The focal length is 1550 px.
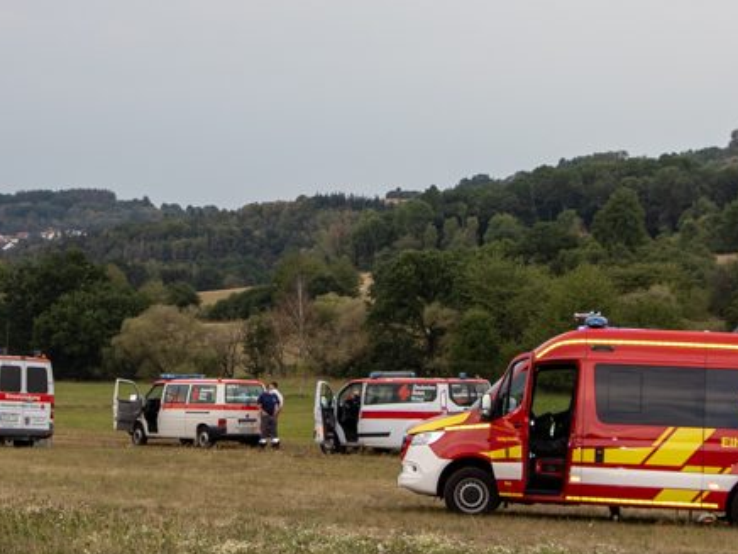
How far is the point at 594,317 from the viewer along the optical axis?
74.5 ft

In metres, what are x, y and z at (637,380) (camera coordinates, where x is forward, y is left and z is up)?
(21.80, -3.73, -1.44)

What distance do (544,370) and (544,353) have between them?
0.85 feet

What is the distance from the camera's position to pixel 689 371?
71.5 ft

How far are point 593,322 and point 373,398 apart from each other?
55.1ft

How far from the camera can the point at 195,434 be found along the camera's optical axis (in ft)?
138

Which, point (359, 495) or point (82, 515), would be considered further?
point (359, 495)

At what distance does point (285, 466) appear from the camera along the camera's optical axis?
1276 inches

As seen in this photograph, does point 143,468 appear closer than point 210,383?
Yes

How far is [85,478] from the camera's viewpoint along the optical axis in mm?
26861

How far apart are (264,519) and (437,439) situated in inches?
130

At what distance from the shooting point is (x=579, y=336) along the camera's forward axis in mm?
22044

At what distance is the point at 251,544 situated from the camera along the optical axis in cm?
1674

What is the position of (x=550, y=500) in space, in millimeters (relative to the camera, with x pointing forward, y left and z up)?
(21759, -2525, -3104)

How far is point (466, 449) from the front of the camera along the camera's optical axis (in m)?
22.0

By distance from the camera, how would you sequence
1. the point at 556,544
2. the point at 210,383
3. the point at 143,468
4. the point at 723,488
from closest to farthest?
1. the point at 556,544
2. the point at 723,488
3. the point at 143,468
4. the point at 210,383

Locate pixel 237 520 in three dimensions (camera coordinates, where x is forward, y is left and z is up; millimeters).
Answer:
(19518, 1652, -3065)

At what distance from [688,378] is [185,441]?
76.6ft

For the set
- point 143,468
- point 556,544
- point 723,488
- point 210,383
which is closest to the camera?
point 556,544

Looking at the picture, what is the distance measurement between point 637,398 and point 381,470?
37.3ft

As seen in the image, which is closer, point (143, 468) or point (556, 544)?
point (556, 544)

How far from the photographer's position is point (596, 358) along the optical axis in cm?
2189

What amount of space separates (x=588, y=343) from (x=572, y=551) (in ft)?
17.8
